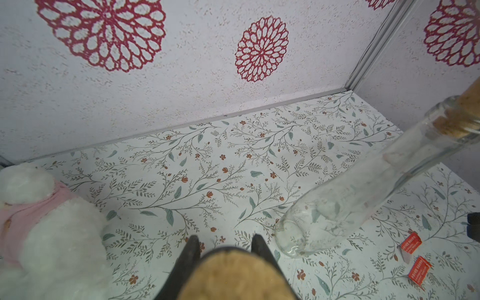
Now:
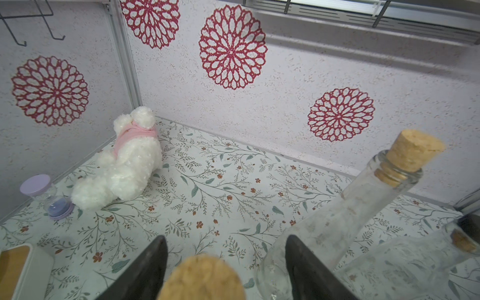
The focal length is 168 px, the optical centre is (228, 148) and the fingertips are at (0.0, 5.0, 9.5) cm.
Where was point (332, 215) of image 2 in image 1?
[373, 175]
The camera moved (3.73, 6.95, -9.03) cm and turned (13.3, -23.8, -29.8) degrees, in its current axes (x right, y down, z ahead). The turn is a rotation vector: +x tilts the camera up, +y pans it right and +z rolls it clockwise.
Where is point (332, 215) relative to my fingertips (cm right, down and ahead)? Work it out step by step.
Match in image 1: (373, 175)
Lens distortion: small
Without the rotation = (373, 175) rotated by (-13.3, 23.8, 29.8) degrees = (541, 429)
Shift in y = 429 − 215 = 214 px
Pixels from centre = 429 − 148 = 281 px
Depth = (focal length × move down − pixels from centre × move ahead) ÷ shift = (168 × 6.95 − 281 × (-9.03)) ÷ 214 = (1167.6 − (-2537.43)) ÷ 214 = 3705.03 ÷ 214 = 17.3 cm
Right of the camera ≈ 10.7 cm
Down from the camera ≈ 6.6 cm
Offset = (right, down, depth) − fingertips = (10.7, 6.6, 17.3) − (0.0, 5.0, 9.5) = (10.7, 1.6, 7.8) cm
Between the fingers? no
